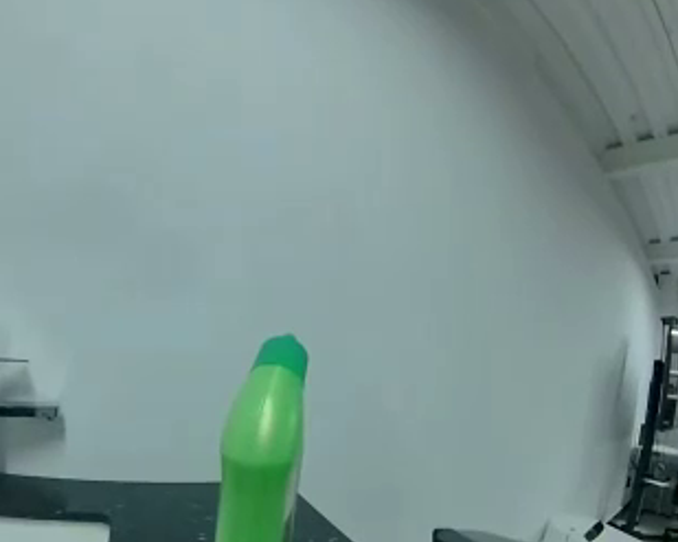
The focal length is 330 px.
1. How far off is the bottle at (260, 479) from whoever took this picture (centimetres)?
12.7 centimetres
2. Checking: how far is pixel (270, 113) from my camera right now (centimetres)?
66.0 centimetres
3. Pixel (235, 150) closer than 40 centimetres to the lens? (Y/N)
N
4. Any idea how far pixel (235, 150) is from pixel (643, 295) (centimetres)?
363.7 centimetres
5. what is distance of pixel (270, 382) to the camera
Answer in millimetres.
159 millimetres
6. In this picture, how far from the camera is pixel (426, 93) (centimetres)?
94.1 centimetres
